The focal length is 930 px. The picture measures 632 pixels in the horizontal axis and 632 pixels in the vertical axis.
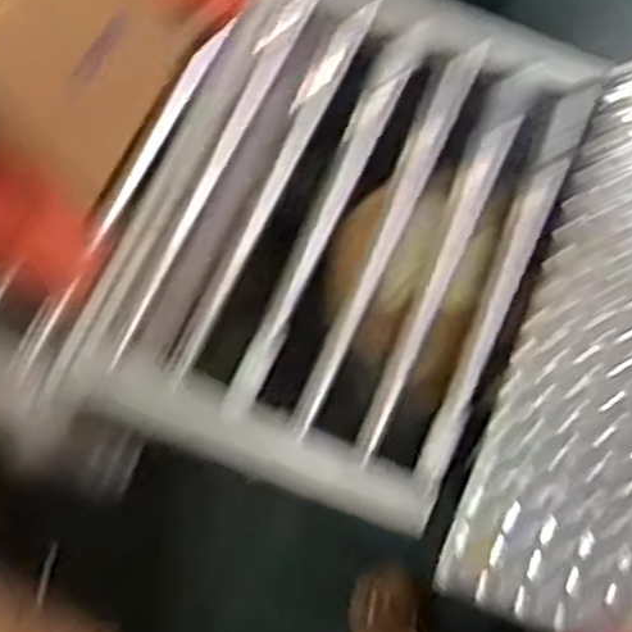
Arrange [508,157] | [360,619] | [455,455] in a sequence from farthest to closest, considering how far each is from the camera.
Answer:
[360,619] → [508,157] → [455,455]

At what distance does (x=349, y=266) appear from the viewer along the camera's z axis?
1.122 meters

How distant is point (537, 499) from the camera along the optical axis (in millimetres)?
996

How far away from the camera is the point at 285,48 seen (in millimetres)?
1139

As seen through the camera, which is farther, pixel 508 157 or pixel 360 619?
pixel 360 619

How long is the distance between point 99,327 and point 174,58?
12.85 inches

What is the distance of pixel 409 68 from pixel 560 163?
228mm

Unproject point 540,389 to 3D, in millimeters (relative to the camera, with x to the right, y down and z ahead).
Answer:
(246, 80, 1012)

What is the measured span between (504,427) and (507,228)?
24.0 centimetres

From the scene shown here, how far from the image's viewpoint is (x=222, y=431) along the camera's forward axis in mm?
1036

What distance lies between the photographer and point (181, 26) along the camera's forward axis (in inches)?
43.17

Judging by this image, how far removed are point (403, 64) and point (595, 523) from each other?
588 millimetres

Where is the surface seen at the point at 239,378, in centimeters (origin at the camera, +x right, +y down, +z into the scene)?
(-8.4, 6.8, 105.3)

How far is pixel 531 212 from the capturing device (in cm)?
107.8

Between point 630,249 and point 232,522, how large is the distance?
0.882 metres

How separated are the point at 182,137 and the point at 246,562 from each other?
0.821m

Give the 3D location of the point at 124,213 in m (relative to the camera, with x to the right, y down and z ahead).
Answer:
(-0.218, -0.119, 1.086)

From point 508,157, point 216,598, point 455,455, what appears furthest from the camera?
point 216,598

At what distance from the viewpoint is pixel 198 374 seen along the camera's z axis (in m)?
1.050

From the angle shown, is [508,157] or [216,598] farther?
[216,598]

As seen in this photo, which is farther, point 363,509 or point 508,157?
point 508,157

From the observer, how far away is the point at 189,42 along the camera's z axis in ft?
3.643

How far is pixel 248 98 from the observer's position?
1132mm
